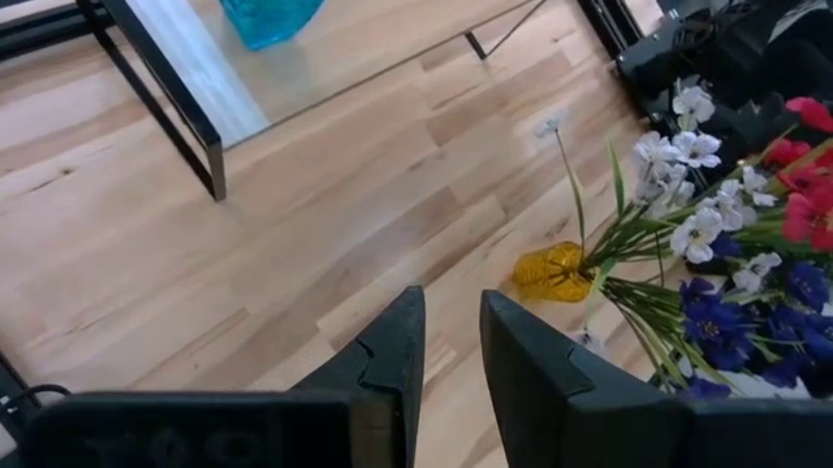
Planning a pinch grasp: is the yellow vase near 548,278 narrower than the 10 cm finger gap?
Yes.
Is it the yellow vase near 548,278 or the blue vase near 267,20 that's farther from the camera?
yellow vase
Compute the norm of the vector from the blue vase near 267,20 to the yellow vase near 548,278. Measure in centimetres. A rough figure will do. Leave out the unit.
39
